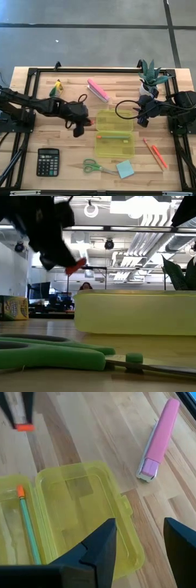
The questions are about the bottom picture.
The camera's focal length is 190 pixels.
end effector aim correction toward the green pencil seen at column 29, row 530	173 mm left, 116 mm down
forward gap from the fingertips along the approach axis to the green pencil seen at column 29, row 530	183 mm
